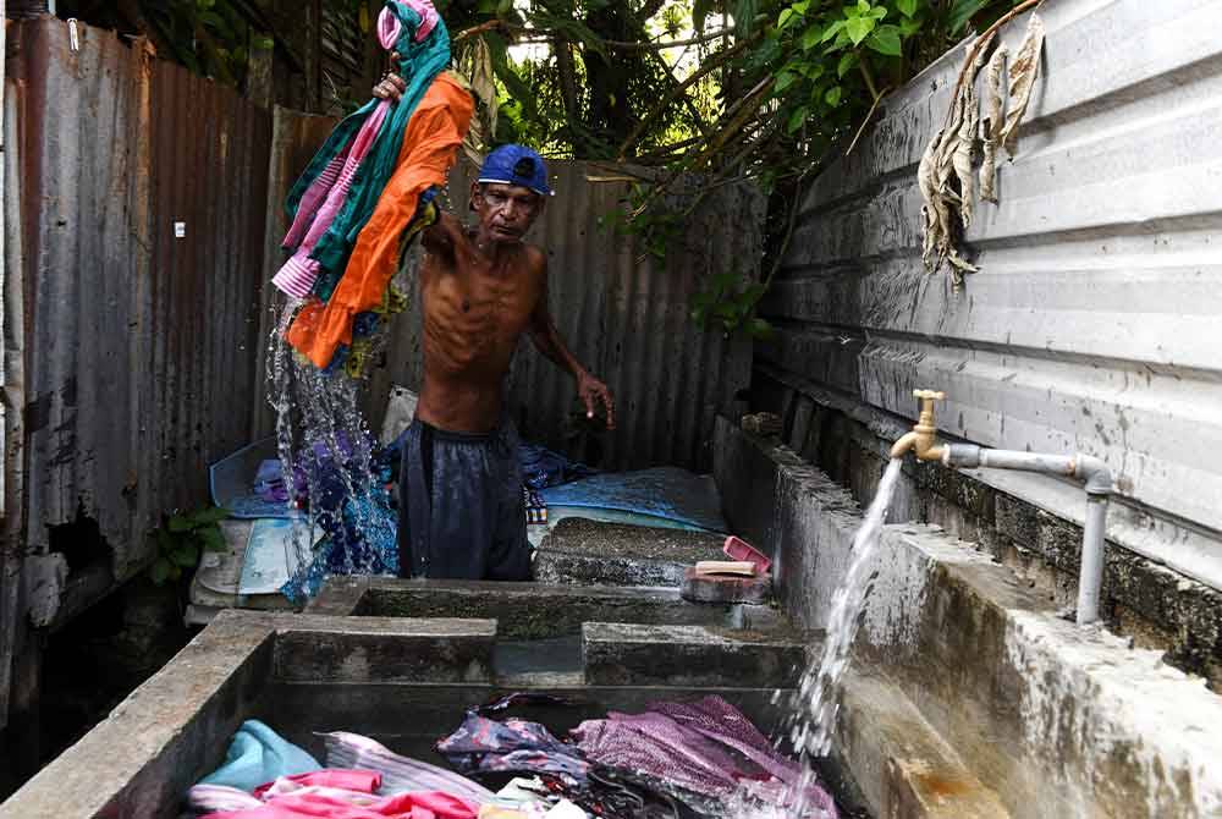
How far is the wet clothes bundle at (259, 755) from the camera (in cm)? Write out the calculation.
Edge pixels: (197, 785), (321, 765)
Real span ≈ 33.1 cm
Apparent span = √((321 - 197)² + (785 - 765)²) = 126 px
Focal length ≈ 1020 px
Distance = focal length × real span / apparent span = 1020 × 33.1 / 126 = 268.0 cm
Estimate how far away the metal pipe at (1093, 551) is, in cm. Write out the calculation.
Edge pixels: (1097, 494), (1085, 624)
Real span ≈ 26.9 cm
Apparent span = √((1097 - 1085)² + (624 - 494)²) = 131 px
Distance = focal length × real span / apparent span = 1020 × 26.9 / 131 = 209.5 cm
